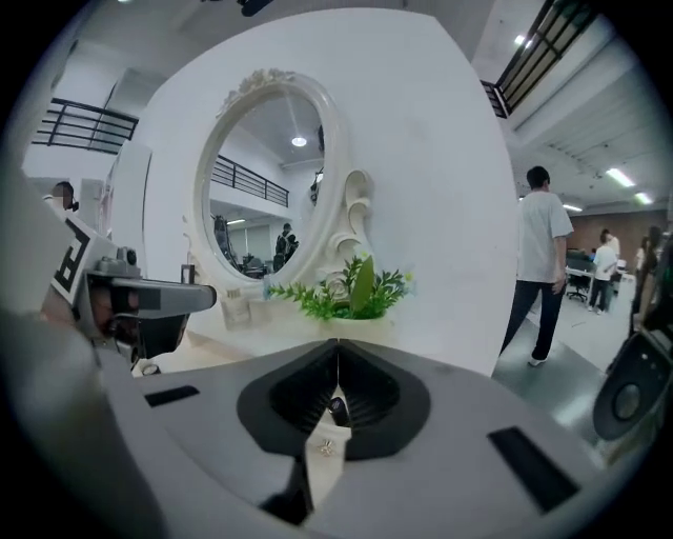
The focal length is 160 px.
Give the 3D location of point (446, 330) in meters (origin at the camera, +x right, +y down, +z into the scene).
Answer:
(0.247, 0.148, 0.306)

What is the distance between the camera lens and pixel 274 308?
1.232 ft

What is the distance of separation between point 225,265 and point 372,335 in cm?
46.6

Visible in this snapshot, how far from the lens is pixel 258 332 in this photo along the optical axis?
0.333 metres

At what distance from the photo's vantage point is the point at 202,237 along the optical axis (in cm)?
42.4

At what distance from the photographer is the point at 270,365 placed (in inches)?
2.66

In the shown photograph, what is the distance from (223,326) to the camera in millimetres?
341

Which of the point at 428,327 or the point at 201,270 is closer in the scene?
the point at 428,327

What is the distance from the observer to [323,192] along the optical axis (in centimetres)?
30.0

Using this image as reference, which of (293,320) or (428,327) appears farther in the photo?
(293,320)

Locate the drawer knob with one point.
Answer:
(327, 447)

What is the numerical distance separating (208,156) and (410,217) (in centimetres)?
66.2

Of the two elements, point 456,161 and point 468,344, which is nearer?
point 456,161

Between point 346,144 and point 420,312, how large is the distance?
14.94 inches

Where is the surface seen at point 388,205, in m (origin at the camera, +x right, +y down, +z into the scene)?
(0.102, -0.118, 0.300)

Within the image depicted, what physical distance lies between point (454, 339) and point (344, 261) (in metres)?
0.318

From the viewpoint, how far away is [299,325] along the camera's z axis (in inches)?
14.18

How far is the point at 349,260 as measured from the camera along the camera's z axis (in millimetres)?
312
